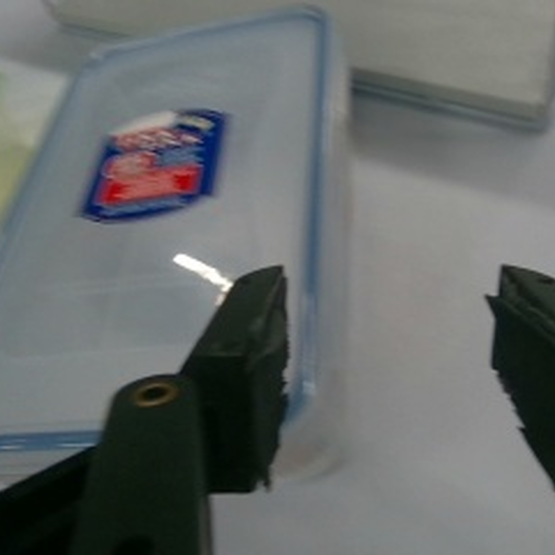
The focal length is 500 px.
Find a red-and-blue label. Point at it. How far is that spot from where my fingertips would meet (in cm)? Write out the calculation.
Where the fingertips would meet: pixel (388, 306), depth: about 11.2 cm
Red-and-blue label: pixel (156, 167), depth: about 17.8 cm
Ahead = object depth - fingertip depth = 17.8 - 11.2 = 6.6 cm
Right of the fingertips: about -7.7 cm
Down from the fingertips: about -4.5 cm
Total distance = sqrt(ahead^2 + right^2 + down^2) = sqrt(6.6^2 + (-7.7)^2 + (-4.5)^2) = 11.1 cm
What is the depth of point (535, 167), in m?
0.238
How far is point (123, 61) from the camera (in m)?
0.227
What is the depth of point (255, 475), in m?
0.077
